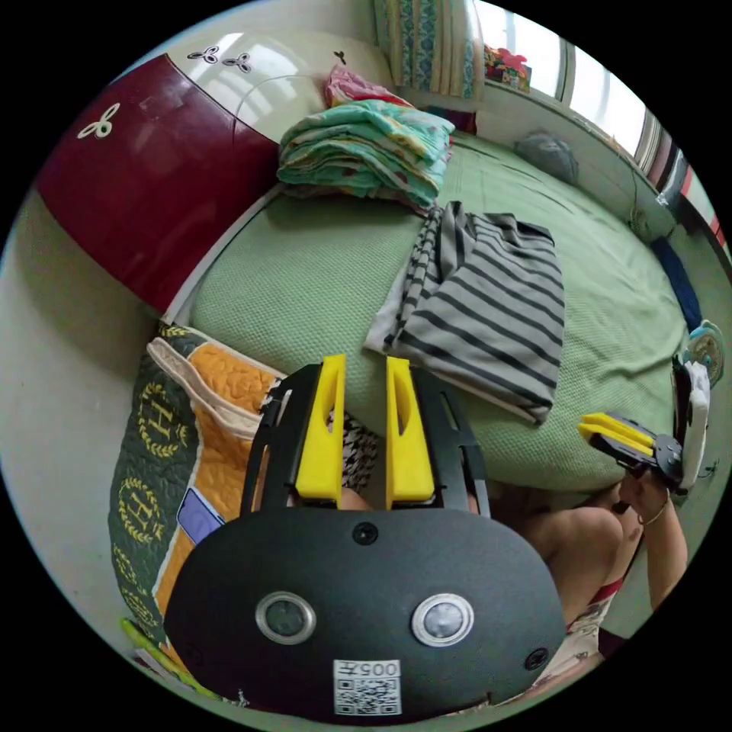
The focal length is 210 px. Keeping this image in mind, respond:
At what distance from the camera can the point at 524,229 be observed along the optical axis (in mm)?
351
